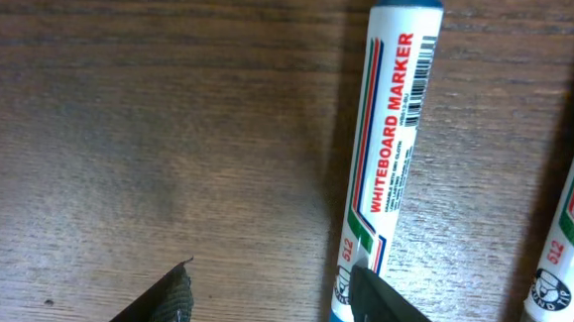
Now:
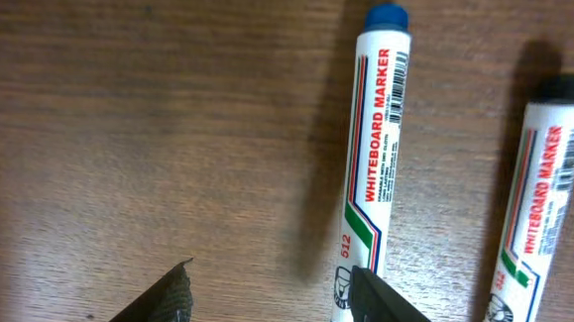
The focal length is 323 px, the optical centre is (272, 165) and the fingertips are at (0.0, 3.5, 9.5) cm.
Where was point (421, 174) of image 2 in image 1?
[460, 117]
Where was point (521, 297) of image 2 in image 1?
out of view
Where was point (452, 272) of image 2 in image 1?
[489, 244]
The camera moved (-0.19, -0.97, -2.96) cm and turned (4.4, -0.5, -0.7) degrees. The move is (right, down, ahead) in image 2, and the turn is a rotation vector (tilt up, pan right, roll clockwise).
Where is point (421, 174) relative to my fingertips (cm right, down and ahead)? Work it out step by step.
In image 1: (460, 117)
Lens distortion: small
Without the rotation = (460, 117) rotated by (-4.4, 0.5, 0.7) degrees = (463, 144)
Disparity in x = 463 - 421 = 42 px
Pixels from centre = 463 - 272 = 191 px
Depth = (focal length * move right - pixels from centre * move ahead) / disparity = (323 * (-0.19) - 191 * (-2.96)) / 42 = (-61.37 - (-565.36)) / 42 = 503.99 / 42 = 12.0 cm
Right of the camera = (x - centre x) * depth / focal length = (421 - 272) * 12.0 / 323 = 5.5 cm
Down from the camera = (y - centre y) * depth / focal length = (174 - 165) * 12.0 / 323 = 0.3 cm
Offset = (right, down, depth) - fingertips = (5.5, 0.3, 12.0) - (0.0, 3.5, 9.5) = (5.5, -3.2, 2.5) cm
Is that point where the fingertips would close? no
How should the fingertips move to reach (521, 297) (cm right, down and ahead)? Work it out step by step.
In image 1: out of view, so can't triangulate
Estimated depth ~ 11.7 cm
Right of the camera ~ 9.2 cm
Down from the camera ~ 4.9 cm
Offset = (right, down, depth) - fingertips = (9.2, 4.9, 11.7) - (0.0, 3.5, 9.5) = (9.2, 1.4, 2.2) cm
Is that point where the fingertips would close? no
